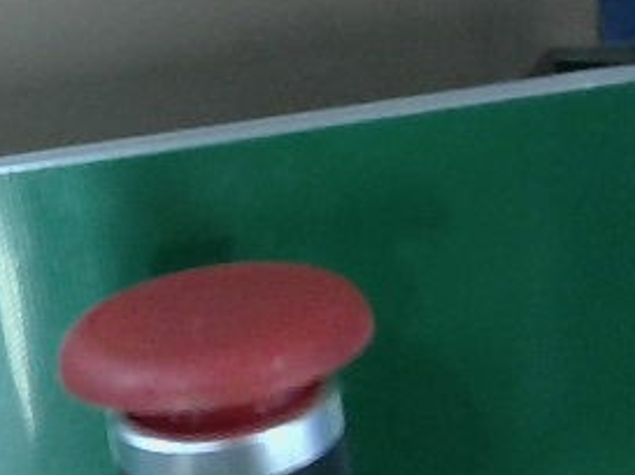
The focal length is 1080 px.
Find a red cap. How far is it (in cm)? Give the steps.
Location: (217, 334)
Edge pixels: (61, 374), (374, 329)
Apparent size = √((374 − 61)² + (374 − 329)²) = 316 px
Actual size ≈ 4.3 cm
Distance from the camera = focal length × actual size ÷ apparent size = 1080 × 4.3 ÷ 316 = 14.7 cm
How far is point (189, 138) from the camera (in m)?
0.158
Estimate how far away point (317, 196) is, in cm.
15.9
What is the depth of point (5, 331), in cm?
16.6
